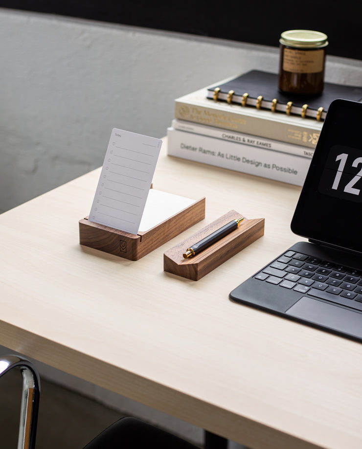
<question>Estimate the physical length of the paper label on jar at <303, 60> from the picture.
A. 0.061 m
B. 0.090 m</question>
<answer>A</answer>
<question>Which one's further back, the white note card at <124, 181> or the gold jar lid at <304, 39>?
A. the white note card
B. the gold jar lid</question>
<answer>B</answer>
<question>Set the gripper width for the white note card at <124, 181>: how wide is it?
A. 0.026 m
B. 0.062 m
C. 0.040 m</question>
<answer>B</answer>
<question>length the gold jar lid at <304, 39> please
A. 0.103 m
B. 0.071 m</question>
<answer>B</answer>
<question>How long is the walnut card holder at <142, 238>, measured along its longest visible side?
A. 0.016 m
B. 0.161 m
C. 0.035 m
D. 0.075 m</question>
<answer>B</answer>
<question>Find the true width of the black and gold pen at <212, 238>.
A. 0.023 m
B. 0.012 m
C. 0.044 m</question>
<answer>B</answer>
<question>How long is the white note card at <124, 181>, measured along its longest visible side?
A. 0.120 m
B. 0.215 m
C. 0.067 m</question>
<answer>A</answer>
